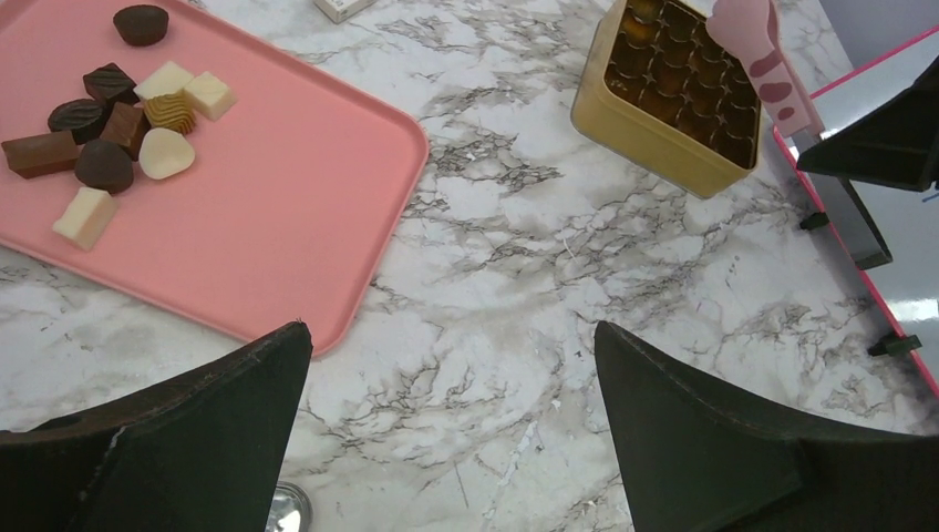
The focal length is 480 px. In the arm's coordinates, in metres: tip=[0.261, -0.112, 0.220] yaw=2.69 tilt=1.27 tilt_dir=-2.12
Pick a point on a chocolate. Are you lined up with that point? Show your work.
Chocolate: at (111, 116)
Going straight down, the gripper lands at: (368, 407)
Offset right in the image ≈ -0.191 m
Offset up in the image ≈ 0.181 m
Image right, in the arm's axes = (cos(yaw), sin(yaw)) = (cos(2.69), sin(2.69)) = (-0.900, 0.436)
Image up, in the arm's axes = (-sin(yaw), cos(yaw)) = (-0.436, -0.900)
Move = offset right × image right + offset up × image up = -0.191 × (-0.900, 0.436) + 0.181 × (-0.436, -0.900) = (0.093, -0.246) m
Goal = tip + move = (0.261, -0.112) + (0.093, -0.246) = (0.354, -0.358) m
Length of the move = √(0.093² + (-0.246)²) = 0.263 m
Lined up (within 0.02 m)? 0.263 ≥ 0.02, so no
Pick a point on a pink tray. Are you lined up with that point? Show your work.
Pink tray: at (277, 188)
Going straight down, the gripper lands at: (368, 407)
Offset right in the image ≈ -0.081 m
Offset up in the image ≈ 0.154 m
Image right, in the arm's axes = (cos(yaw), sin(yaw)) = (cos(2.69), sin(2.69)) = (-0.900, 0.436)
Image up, in the arm's axes = (-sin(yaw), cos(yaw)) = (-0.436, -0.900)
Move = offset right × image right + offset up × image up = -0.081 × (-0.900, 0.436) + 0.154 × (-0.436, -0.900) = (0.006, -0.174) m
Goal = tip + move = (0.261, -0.112) + (0.006, -0.174) = (0.267, -0.286) m
Length of the move = √(0.006² + (-0.174)²) = 0.174 m
Lined up (within 0.02 m)? 0.174 ≥ 0.02, so no
